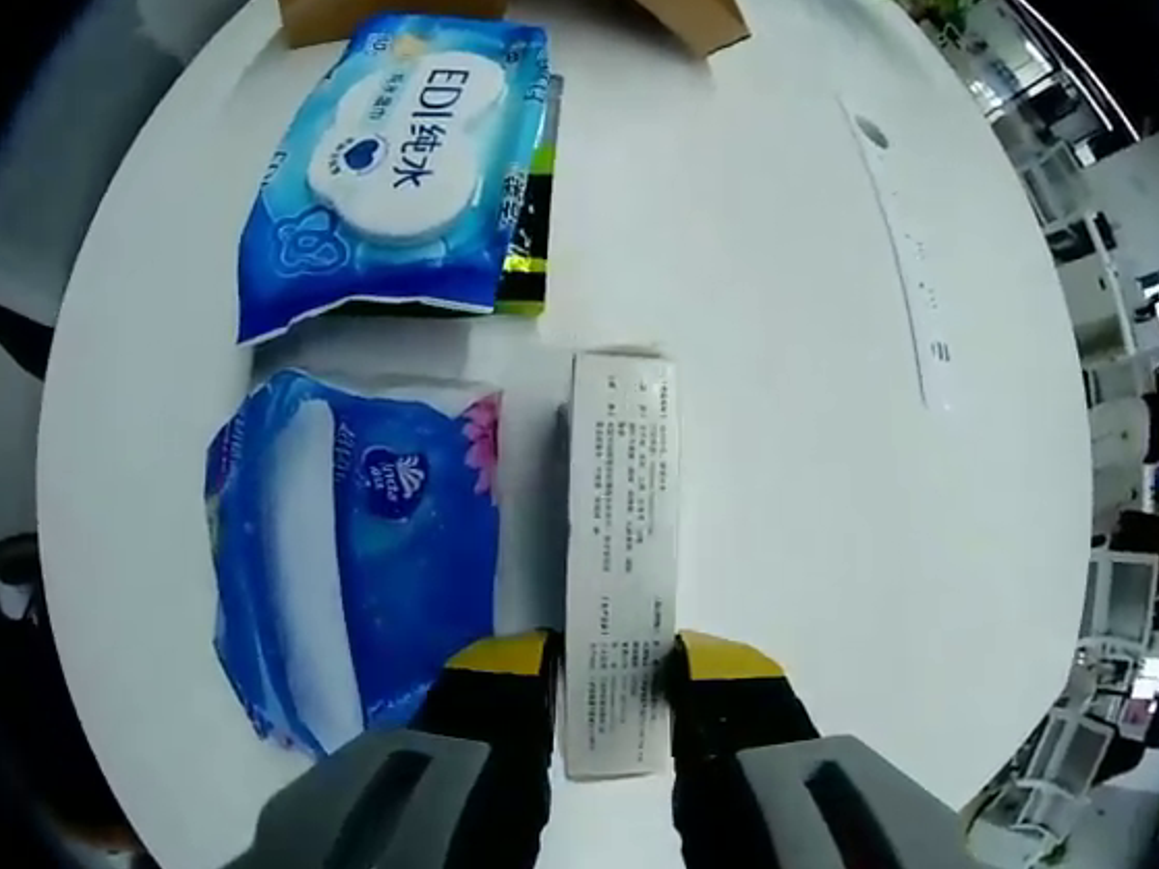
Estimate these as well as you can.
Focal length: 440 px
(1) Estimate the slim white carton's real width, not how big it looks in the image.
Options: 1.9 inches | 0.6 inches | 1.1 inches
Solution: 1.1 inches
(2) Can you measure the tissue pack at (x=359, y=550) to the slim white carton at (x=618, y=561)?
Options: 1.3 inches | 9.3 inches | 2.5 inches | 4.8 inches
Solution: 2.5 inches
